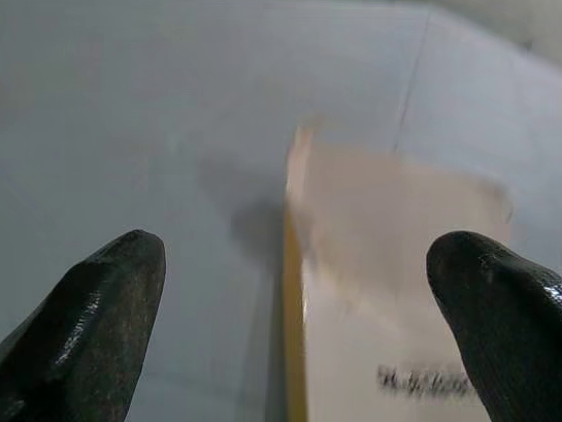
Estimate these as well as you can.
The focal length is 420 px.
### How far back from the lens is point (266, 321)?
(1) 150 millimeters
(2) 282 millimeters
1

### Compute the depth of point (278, 368) in camera coordinates.
(1) 139 millimeters
(2) 281 millimeters
(3) 568 millimeters
1

### Along the optical axis, what's the offset from point (211, 126) to point (466, 133)?
(1) 153 millimeters
(2) 93 millimeters
(3) 253 millimeters
2

